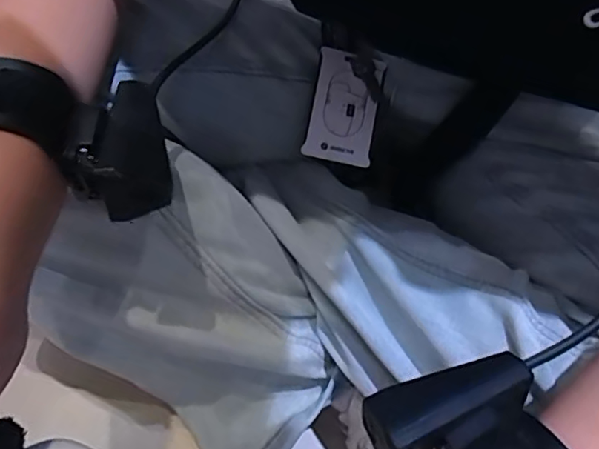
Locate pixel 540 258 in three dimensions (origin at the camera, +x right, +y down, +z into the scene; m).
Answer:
(0.144, 0.020, 0.306)

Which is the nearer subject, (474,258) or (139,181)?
(139,181)

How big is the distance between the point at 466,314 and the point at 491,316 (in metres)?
0.013

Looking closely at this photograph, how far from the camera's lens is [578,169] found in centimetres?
32.7

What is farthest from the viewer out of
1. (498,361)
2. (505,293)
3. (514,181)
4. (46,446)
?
(514,181)

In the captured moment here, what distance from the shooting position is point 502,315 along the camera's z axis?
10.32 inches

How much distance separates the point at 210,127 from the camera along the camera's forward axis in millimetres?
373

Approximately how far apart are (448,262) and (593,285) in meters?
0.078

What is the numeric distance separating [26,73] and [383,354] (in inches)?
9.15

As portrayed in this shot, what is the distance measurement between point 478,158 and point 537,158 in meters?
0.045

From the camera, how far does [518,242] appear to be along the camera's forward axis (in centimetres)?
32.4

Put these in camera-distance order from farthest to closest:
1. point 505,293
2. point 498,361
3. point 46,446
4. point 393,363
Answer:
1. point 393,363
2. point 505,293
3. point 498,361
4. point 46,446

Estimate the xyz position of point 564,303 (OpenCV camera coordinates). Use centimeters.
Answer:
(14.4, 4.2, 27.8)

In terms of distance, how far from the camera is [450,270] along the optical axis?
0.986 feet

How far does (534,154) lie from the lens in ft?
1.135

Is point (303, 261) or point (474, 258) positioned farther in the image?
point (303, 261)

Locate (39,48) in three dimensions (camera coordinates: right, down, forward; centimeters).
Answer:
(-11.6, -8.0, 23.9)

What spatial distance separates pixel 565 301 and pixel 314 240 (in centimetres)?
16.0

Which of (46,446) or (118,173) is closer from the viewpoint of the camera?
(46,446)

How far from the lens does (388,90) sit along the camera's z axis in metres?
0.394

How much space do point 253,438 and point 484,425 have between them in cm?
20.4

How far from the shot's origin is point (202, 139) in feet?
1.227

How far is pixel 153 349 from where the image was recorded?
35.8 centimetres
